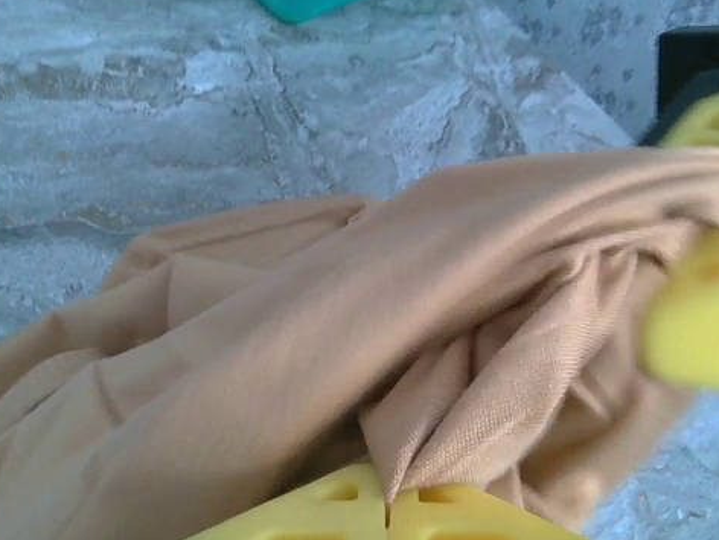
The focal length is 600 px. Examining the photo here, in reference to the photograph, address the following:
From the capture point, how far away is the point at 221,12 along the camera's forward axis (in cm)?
43.1

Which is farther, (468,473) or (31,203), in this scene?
(31,203)

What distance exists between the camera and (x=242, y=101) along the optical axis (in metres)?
0.394

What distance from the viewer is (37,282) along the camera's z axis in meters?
0.280

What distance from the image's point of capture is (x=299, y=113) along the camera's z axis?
1.346 feet

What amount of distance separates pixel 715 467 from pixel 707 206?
38.3cm

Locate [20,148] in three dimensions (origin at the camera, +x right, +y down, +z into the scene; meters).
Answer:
(-0.175, -0.063, 0.312)

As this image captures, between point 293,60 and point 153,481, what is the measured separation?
38.7 cm

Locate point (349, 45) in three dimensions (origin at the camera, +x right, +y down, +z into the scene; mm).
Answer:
(-8, -178, 474)

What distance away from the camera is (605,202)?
94 mm

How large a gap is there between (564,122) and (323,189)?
281 mm

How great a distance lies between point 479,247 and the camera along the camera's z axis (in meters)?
0.090

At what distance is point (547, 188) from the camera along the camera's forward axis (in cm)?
9.4

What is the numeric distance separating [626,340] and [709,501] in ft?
1.195

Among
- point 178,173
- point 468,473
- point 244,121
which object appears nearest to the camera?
point 468,473

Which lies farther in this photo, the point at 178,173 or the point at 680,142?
the point at 178,173

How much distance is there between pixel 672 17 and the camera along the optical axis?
1.891ft

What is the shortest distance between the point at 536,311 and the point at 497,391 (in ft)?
0.045

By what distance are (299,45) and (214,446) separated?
406 mm

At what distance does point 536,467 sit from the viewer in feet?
0.346

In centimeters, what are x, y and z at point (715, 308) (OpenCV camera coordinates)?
(5.6, 0.6, 9.2)

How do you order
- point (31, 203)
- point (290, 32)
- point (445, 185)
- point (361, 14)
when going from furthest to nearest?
point (361, 14) > point (290, 32) > point (31, 203) > point (445, 185)

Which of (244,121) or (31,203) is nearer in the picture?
(31,203)
